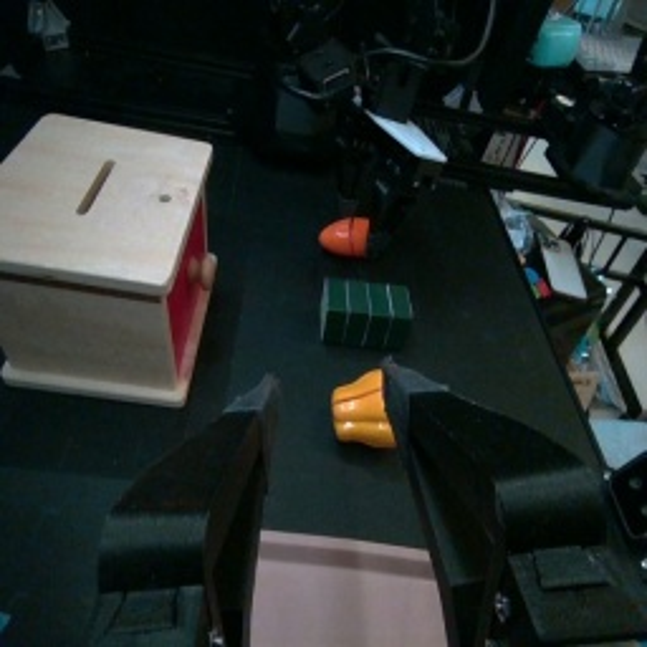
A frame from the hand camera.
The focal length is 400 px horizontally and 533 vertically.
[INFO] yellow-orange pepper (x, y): 367,410
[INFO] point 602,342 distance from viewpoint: 1504 millimetres
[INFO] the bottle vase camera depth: Can't see any bottle vase
